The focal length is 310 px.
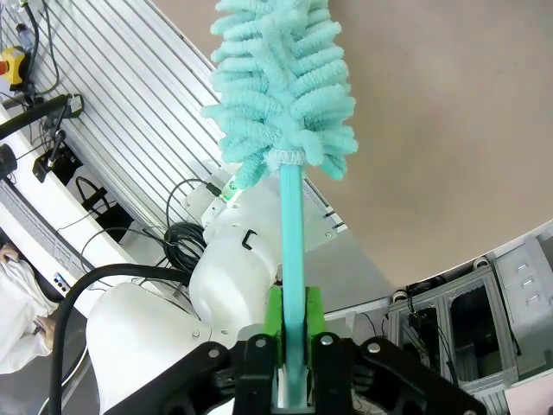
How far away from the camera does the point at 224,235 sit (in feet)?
1.338

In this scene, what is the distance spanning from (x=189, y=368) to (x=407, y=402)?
6.9 cm

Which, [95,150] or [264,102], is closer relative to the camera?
[264,102]

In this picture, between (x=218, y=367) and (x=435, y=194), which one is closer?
(x=218, y=367)

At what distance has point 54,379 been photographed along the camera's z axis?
35.9 centimetres

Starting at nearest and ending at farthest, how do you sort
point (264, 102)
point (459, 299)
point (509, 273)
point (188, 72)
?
point (264, 102)
point (188, 72)
point (509, 273)
point (459, 299)

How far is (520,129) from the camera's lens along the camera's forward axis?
0.839 ft

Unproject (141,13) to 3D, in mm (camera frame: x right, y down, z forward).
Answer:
(-209, -331, 409)

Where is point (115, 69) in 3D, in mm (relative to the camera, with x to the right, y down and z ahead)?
(-279, -266, 482)

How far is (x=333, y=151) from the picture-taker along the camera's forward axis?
0.424ft

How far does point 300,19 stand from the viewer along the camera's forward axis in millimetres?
115

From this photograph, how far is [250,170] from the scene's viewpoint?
132 millimetres

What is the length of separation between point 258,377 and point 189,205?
20.26 inches

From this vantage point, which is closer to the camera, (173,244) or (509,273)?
(173,244)

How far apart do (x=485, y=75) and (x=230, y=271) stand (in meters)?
0.354

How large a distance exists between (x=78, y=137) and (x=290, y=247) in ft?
2.170

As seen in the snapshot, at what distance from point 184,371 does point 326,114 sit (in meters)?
0.108

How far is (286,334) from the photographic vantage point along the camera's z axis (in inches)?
4.72

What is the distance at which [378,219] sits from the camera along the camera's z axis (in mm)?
393

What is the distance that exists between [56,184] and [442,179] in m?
0.717

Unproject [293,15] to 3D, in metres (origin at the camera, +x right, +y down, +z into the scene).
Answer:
(0.010, -0.085, 0.114)

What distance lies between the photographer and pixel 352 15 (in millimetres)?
261

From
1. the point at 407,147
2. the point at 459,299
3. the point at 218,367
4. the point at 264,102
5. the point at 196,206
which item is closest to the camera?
the point at 218,367
